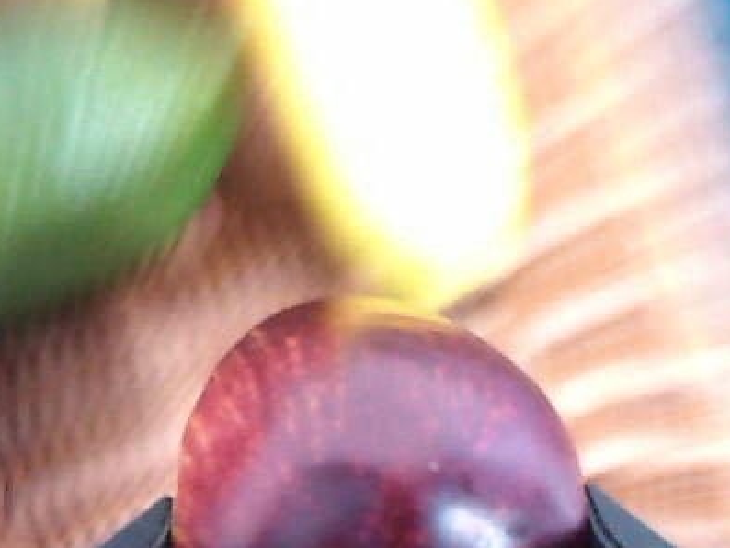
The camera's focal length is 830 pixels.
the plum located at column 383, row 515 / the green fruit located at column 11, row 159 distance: 9.9 cm
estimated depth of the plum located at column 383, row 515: 9.3 cm
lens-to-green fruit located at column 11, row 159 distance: 15.1 cm
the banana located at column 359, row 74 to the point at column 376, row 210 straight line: 2.8 cm
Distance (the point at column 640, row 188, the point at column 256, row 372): 11.5 cm
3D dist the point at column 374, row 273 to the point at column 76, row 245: 7.6 cm
